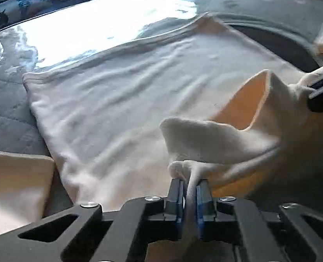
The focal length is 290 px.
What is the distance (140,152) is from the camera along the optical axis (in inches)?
9.53

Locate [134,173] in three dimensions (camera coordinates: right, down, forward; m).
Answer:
(-0.022, 0.034, 0.227)

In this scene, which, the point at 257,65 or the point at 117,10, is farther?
the point at 117,10

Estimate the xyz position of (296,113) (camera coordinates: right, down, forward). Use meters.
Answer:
(0.094, -0.011, 0.186)

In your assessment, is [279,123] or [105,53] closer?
[279,123]

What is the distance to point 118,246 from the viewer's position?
74 mm

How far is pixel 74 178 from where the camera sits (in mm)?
216

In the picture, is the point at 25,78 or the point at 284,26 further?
the point at 284,26

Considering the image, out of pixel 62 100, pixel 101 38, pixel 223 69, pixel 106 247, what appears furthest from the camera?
pixel 101 38

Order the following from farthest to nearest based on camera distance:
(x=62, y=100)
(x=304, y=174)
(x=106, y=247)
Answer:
(x=62, y=100) > (x=304, y=174) > (x=106, y=247)

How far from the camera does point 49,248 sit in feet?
0.229

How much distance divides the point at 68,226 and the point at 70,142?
0.569 feet

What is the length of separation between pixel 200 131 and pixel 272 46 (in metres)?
0.260

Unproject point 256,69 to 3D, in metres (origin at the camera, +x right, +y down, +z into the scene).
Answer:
(0.109, -0.071, 0.320)

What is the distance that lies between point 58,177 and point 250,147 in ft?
0.511

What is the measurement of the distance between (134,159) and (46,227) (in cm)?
15.5

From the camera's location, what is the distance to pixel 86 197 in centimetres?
20.0

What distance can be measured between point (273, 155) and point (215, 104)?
0.385 feet

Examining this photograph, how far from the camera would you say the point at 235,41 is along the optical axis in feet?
1.203

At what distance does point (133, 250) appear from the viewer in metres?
0.073

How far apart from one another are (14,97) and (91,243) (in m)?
0.291

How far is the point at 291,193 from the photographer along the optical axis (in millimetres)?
204

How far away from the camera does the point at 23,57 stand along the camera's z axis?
1.260 feet
